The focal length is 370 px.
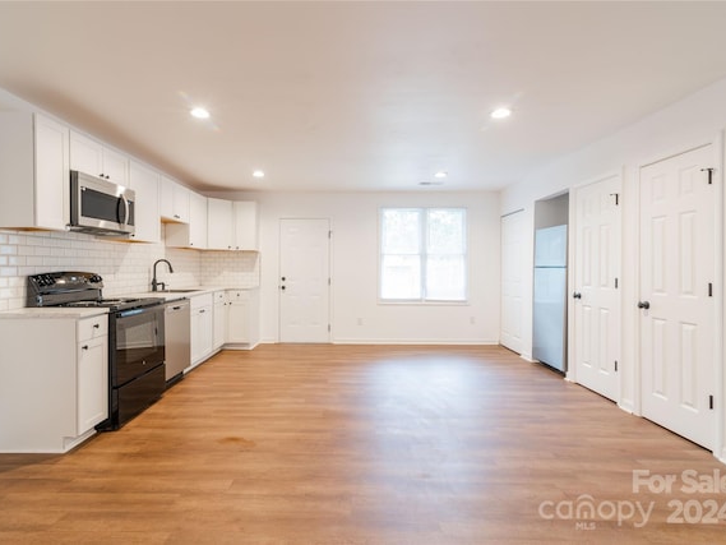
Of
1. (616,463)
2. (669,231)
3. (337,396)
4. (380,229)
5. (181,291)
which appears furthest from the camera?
(380,229)

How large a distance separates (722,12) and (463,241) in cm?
449

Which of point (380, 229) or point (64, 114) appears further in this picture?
point (380, 229)

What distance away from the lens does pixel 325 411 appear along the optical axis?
3.24 metres

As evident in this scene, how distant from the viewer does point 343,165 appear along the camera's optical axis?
4.55m

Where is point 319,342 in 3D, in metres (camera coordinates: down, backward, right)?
(1.19, -6.17, -0.74)

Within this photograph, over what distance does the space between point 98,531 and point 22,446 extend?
49.8 inches

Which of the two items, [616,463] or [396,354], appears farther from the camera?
[396,354]

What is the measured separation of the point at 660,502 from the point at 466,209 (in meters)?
4.79

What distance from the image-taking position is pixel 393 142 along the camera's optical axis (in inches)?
146

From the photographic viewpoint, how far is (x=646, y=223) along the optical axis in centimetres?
312

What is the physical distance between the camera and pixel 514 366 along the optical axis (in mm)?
4757

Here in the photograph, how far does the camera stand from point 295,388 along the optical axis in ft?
12.7

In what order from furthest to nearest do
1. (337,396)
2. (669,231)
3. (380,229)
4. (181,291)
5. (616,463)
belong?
(380,229)
(181,291)
(337,396)
(669,231)
(616,463)

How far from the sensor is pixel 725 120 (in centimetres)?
247

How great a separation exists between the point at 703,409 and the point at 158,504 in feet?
11.6

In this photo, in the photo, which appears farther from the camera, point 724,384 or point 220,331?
point 220,331

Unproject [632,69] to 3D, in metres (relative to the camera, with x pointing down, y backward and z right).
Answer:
(-1.29, -2.36, 1.70)

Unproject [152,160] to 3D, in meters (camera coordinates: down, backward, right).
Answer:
(-1.33, -4.30, -2.51)

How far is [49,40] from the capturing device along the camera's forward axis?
6.53 ft

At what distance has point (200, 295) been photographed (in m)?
4.68

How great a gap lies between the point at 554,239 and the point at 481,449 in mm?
2962

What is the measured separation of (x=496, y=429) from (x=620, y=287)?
178 cm
